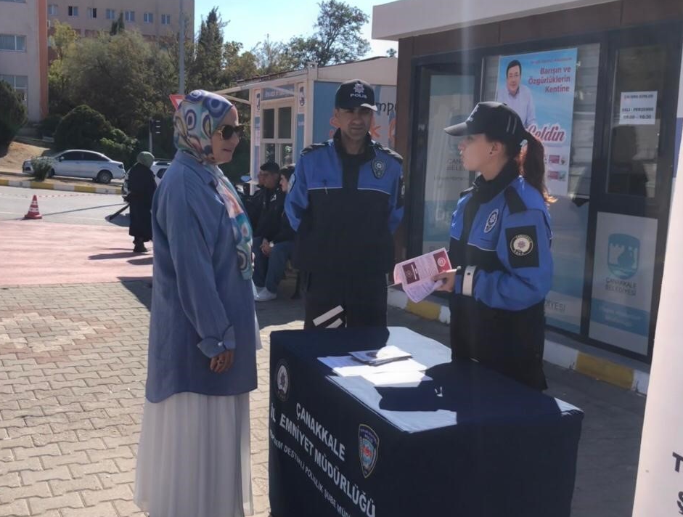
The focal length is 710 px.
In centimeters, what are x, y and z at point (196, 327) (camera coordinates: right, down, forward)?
(-61, 29, 300)

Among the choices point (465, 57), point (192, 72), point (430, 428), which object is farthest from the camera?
point (192, 72)

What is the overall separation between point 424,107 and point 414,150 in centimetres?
51

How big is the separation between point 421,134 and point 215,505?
19.5ft

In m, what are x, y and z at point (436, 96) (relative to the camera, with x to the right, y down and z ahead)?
(1.12, -1.90, 8.33)

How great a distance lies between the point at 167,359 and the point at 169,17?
263 feet

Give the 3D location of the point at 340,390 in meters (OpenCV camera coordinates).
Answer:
(-0.01, 0.48, 2.60)

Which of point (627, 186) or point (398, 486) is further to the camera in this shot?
point (627, 186)

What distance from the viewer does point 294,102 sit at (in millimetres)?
11523

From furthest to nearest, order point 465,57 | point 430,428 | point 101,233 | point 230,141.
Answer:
point 101,233, point 465,57, point 230,141, point 430,428

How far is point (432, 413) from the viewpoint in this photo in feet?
7.72

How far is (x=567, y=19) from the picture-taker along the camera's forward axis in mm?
6424

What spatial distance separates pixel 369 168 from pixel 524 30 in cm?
365

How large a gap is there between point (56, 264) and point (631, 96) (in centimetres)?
878

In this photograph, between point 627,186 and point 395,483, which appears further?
point 627,186

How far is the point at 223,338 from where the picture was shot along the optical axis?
3.03 meters

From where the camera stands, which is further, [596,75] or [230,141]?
[596,75]

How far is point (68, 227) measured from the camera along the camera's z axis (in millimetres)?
16560

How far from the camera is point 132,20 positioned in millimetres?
75852

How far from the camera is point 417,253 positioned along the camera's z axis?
847 centimetres

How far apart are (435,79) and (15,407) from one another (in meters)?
5.71

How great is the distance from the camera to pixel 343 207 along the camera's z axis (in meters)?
3.99

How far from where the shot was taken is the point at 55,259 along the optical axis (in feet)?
38.3
